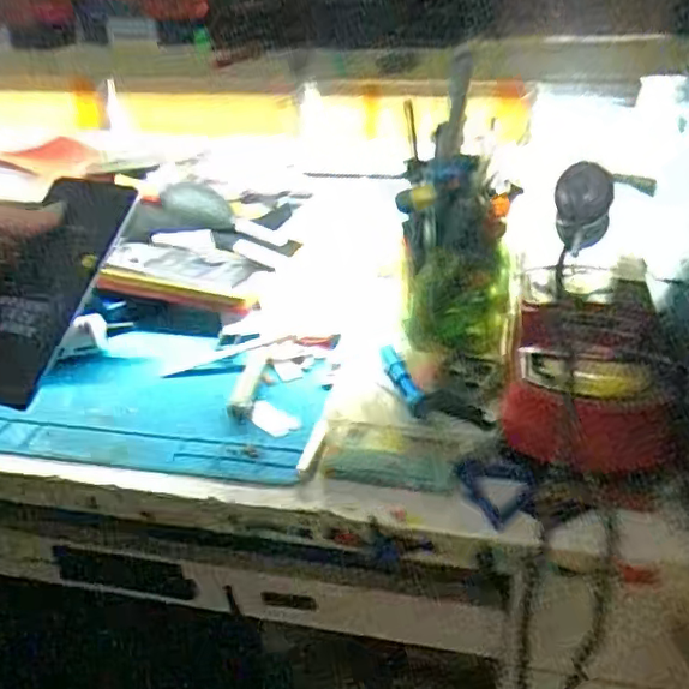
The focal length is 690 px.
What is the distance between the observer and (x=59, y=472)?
439 millimetres

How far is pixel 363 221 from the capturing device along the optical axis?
686 millimetres

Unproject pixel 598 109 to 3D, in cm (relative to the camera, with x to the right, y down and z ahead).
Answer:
(18.3, -16.9, 50.0)

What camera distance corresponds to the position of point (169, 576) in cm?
52.1

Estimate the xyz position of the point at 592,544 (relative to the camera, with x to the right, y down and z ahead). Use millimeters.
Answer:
(133, 107, 372)

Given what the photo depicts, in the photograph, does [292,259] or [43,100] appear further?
[292,259]

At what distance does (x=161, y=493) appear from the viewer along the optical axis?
0.421m

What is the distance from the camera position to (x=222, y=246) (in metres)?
0.709

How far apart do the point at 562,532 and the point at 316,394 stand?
19.3 centimetres

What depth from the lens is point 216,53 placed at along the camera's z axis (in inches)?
19.99

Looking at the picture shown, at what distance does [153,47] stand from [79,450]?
0.298 meters

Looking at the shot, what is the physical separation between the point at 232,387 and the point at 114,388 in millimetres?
87

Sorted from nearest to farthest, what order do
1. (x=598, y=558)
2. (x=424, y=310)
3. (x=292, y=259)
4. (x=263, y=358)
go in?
1. (x=598, y=558)
2. (x=424, y=310)
3. (x=263, y=358)
4. (x=292, y=259)

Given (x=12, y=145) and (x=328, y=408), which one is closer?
(x=328, y=408)

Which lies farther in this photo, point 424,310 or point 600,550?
point 424,310

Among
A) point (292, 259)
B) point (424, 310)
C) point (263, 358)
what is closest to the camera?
point (424, 310)

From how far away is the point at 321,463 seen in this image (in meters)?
0.426

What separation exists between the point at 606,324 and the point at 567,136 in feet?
0.501

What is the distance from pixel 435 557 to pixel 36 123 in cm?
48.5

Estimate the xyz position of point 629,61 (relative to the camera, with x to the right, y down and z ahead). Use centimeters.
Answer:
(19.2, -19.1, 46.8)

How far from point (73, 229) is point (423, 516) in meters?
0.267

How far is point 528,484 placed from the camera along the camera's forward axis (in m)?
0.401

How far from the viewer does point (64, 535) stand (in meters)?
0.510
